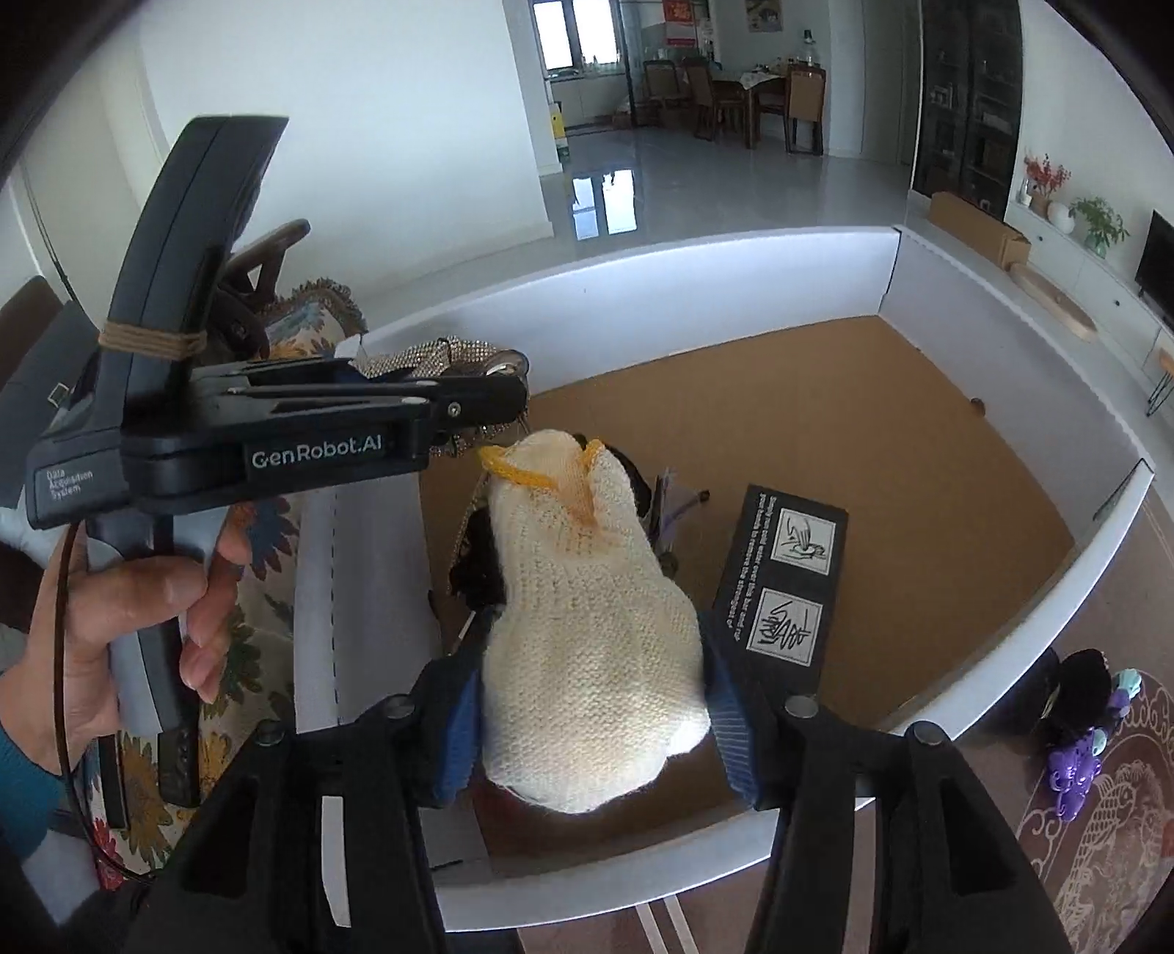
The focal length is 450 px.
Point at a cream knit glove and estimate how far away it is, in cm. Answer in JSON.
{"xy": [588, 624], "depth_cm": 10.3}
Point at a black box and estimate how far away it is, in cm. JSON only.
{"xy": [789, 580], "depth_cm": 18.6}
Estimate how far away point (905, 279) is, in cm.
30.8
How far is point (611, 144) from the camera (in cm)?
307.9
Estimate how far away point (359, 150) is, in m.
1.09
